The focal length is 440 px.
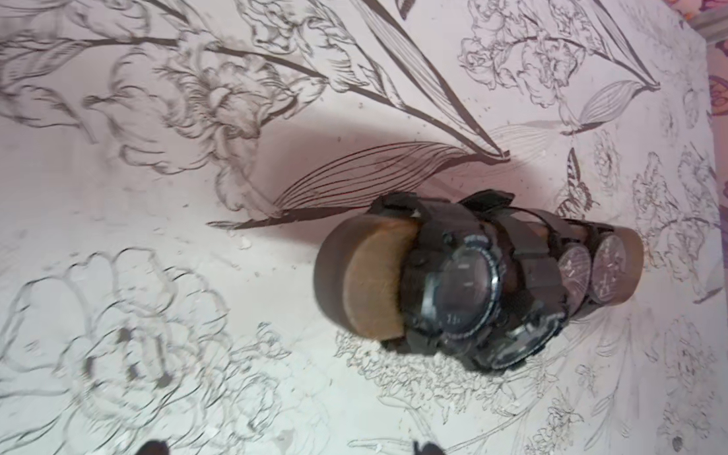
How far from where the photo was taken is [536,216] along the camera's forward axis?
0.886ft

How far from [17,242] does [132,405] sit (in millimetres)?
86

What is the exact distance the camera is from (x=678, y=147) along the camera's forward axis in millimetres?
630

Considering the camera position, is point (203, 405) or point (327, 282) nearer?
point (327, 282)

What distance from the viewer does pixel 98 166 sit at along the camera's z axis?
0.637ft

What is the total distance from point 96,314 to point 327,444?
0.486ft

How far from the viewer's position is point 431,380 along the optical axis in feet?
1.050

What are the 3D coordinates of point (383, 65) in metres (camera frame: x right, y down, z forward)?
(0.011, -0.109, 0.319)

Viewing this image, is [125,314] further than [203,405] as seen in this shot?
No

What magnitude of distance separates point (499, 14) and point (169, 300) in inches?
14.31

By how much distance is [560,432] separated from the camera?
0.408 meters

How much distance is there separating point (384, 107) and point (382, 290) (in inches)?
6.49

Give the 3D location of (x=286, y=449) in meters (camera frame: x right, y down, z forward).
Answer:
(-0.045, 0.115, 0.245)

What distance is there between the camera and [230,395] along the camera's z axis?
0.744 feet

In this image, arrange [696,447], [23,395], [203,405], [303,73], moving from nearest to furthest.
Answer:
[23,395] → [203,405] → [303,73] → [696,447]

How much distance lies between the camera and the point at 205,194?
0.227 metres

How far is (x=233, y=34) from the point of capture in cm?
24.5

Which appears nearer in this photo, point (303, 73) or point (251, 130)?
point (251, 130)

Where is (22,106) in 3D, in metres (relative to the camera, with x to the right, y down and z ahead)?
(-0.153, -0.051, 0.176)

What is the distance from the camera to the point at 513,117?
0.411m

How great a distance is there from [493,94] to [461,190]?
9.4cm

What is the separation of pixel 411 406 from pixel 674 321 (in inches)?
16.08

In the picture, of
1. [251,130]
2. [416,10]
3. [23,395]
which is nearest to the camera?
[23,395]
